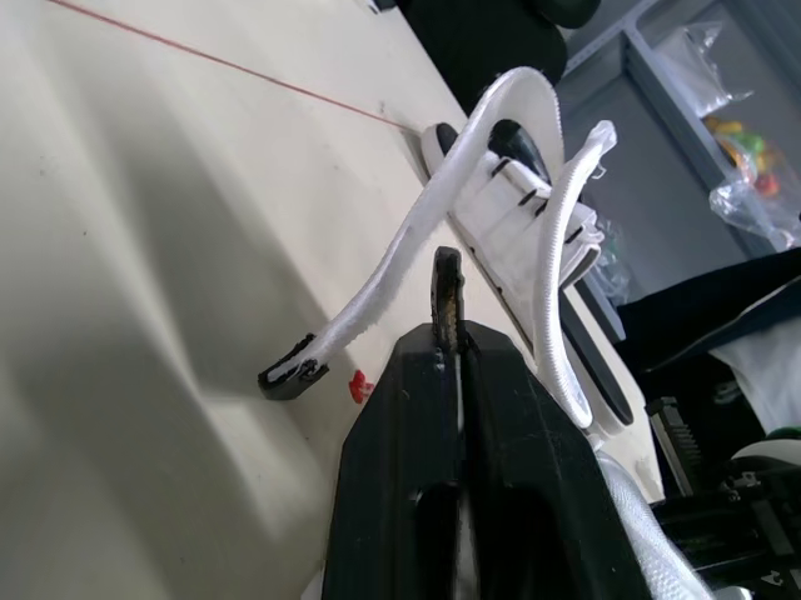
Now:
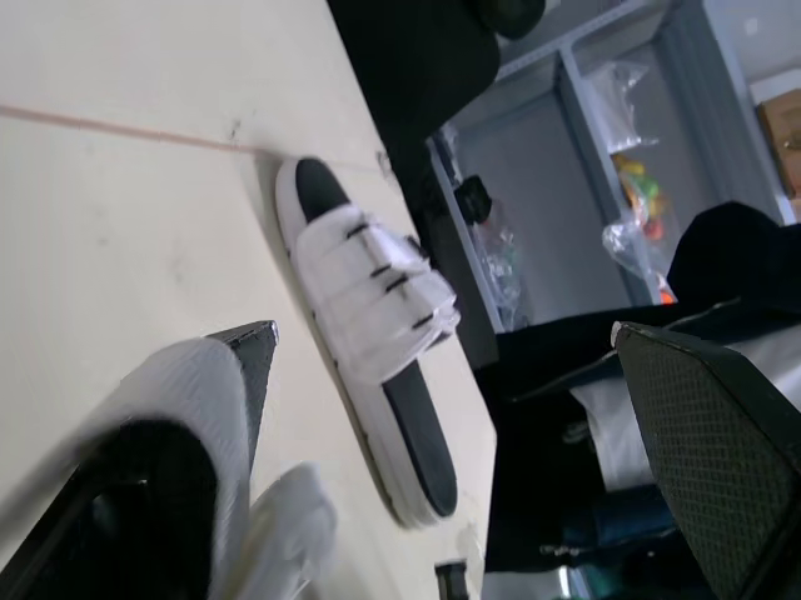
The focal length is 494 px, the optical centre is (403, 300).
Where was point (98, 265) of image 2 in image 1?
[336, 182]
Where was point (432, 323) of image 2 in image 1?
[582, 236]
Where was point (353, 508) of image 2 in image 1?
hidden
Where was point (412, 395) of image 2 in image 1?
[571, 317]
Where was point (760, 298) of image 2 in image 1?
out of view
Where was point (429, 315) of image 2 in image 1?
[579, 229]
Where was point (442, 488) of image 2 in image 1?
[618, 398]
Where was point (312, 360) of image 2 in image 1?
[481, 284]
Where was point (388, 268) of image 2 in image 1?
[534, 194]
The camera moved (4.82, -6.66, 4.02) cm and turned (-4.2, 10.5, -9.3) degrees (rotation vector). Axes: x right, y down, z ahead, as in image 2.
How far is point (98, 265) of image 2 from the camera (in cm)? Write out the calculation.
Match in image 1: (336, 182)
Lens distortion: small
Corrected for the turn = (336, 182) rotated by (4.2, -10.5, 9.3) degrees = (263, 120)
Parallax in x = 263 − 98 = 165 px
Pixels from centre = 263 − 403 = -140 px
Depth = (focal length × move right − pixels from centre × move ahead) ÷ parallax = (494 × 4.82 − (-140) × 4.02) ÷ 165 = (2381.08 − (-562.8)) ÷ 165 = 2943.88 ÷ 165 = 17.8 cm
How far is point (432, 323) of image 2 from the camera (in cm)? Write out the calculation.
Match in image 1: (582, 236)
Lens distortion: small
Corrected for the turn = (582, 236) rotated by (4.2, -10.5, 9.3) degrees = (497, 225)
Parallax in y = 225 − 323 = -98 px
Pixels from centre = 225 − 300 = -75 px
Depth = (focal length × move down − pixels from centre × move ahead) ÷ parallax = (494 × (-6.66) − (-75) × 4.02) ÷ (-98) = (-3290.04 − (-301.5)) ÷ (-98) = -2988.54 ÷ (-98) = 30.5 cm
